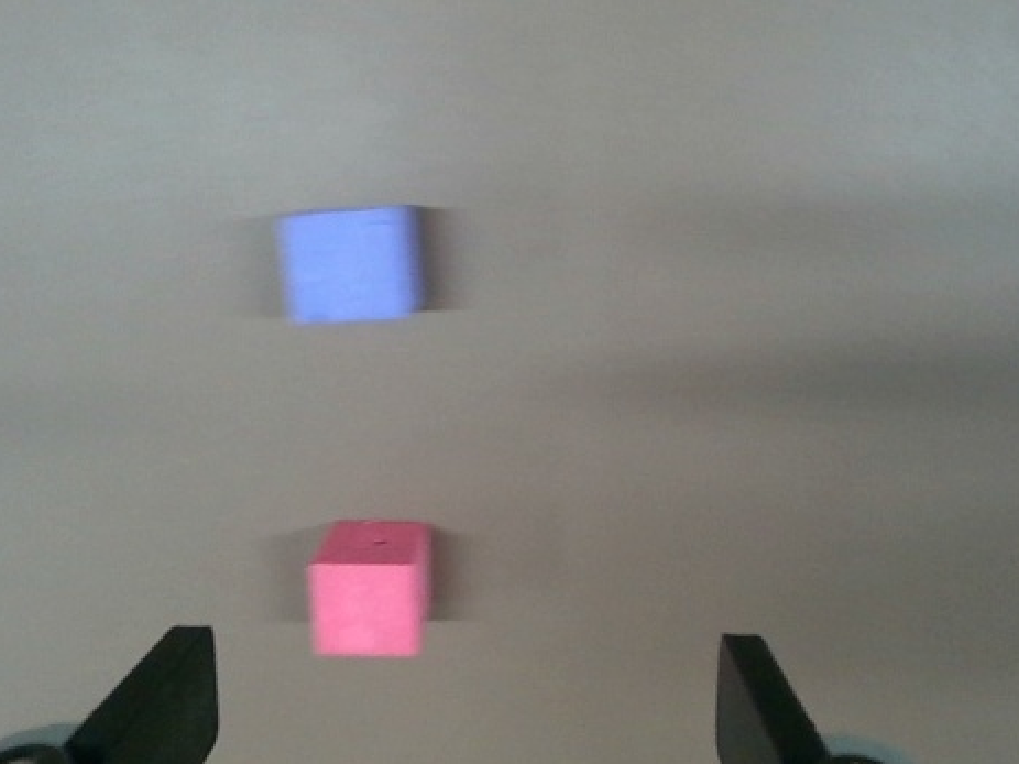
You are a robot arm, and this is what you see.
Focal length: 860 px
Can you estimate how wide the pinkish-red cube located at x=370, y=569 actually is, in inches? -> 2.7 in
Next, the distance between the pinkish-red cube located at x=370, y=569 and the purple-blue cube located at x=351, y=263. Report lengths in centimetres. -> 17.7 cm
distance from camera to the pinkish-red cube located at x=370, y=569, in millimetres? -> 492 mm
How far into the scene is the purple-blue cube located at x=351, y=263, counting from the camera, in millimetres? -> 452 mm
